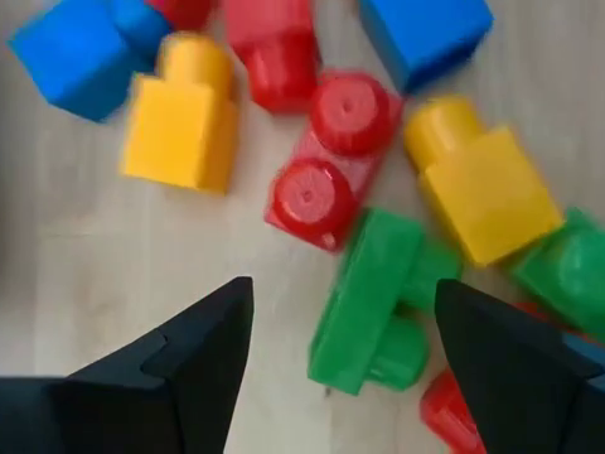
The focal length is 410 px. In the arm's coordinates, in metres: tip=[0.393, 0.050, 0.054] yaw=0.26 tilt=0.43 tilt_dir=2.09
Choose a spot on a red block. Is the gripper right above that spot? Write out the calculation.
Red block: at (320, 187)
Spot straight below the gripper: (348, 293)
Offset right in the picture ≈ -0.009 m
Offset up in the picture ≈ 0.035 m
Picture right, in the arm's axes = (cos(yaw), sin(yaw)) = (cos(0.26), sin(0.26)) = (0.966, 0.257)
Picture up, in the arm's axes = (-sin(yaw), cos(yaw)) = (-0.257, 0.966)
Move = offset right × picture right + offset up × picture up = -0.009 × (0.966, 0.257) + 0.035 × (-0.257, 0.966) = (-0.018, 0.031) m
Goal = tip + move = (0.393, 0.050) + (-0.018, 0.031) = (0.375, 0.081) m
Length of the move = √((-0.018)² + 0.031²) = 0.036 m
Lined up (within 0.02 m)? 0.036 ≥ 0.02, so no
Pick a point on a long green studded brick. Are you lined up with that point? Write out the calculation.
Long green studded brick: at (371, 342)
Spot straight below the gripper: (348, 293)
Offset right in the picture ≈ 0.007 m
Offset up in the picture ≈ -0.016 m
Picture right, in the arm's axes = (cos(yaw), sin(yaw)) = (cos(0.26), sin(0.26)) = (0.966, 0.257)
Picture up, in the arm's axes = (-sin(yaw), cos(yaw)) = (-0.257, 0.966)
Move = offset right × picture right + offset up × picture up = 0.007 × (0.966, 0.257) + (-0.016) × (-0.257, 0.966) = (0.011, -0.014) m
Goal = tip + move = (0.393, 0.050) + (0.011, -0.014) = (0.404, 0.036) m
Length of the move = √(0.011² + (-0.014)²) = 0.018 m
Lined up (within 0.02 m)? 0.018 < 0.02, so yes
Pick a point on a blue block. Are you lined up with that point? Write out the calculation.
Blue block: at (82, 62)
Spot straight below the gripper: (348, 293)
Offset right in the picture ≈ -0.098 m
Offset up in the picture ≈ 0.085 m
Picture right, in the arm's axes = (cos(yaw), sin(yaw)) = (cos(0.26), sin(0.26)) = (0.966, 0.257)
Picture up, in the arm's axes = (-sin(yaw), cos(yaw)) = (-0.257, 0.966)
Move = offset right × picture right + offset up × picture up = -0.098 × (0.966, 0.257) + 0.085 × (-0.257, 0.966) = (-0.117, 0.057) m
Goal = tip + move = (0.393, 0.050) + (-0.117, 0.057) = (0.276, 0.107) m
Length of the move = √((-0.117)² + 0.057²) = 0.130 m
Lined up (within 0.02 m)? 0.130 ≥ 0.02, so no
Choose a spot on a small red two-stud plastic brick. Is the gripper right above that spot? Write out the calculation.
Small red two-stud plastic brick: at (446, 416)
Spot straight below the gripper: (348, 293)
Offset right in the picture ≈ 0.032 m
Offset up in the picture ≈ -0.043 m
Picture right, in the arm's axes = (cos(yaw), sin(yaw)) = (cos(0.26), sin(0.26)) = (0.966, 0.257)
Picture up, in the arm's axes = (-sin(yaw), cos(yaw)) = (-0.257, 0.966)
Move = offset right × picture right + offset up × picture up = 0.032 × (0.966, 0.257) + (-0.043) × (-0.257, 0.966) = (0.042, -0.033) m
Goal = tip + move = (0.393, 0.050) + (0.042, -0.033) = (0.435, 0.017) m
Length of the move = √(0.042² + (-0.033)²) = 0.053 m
Lined up (within 0.02 m)? 0.053 ≥ 0.02, so no
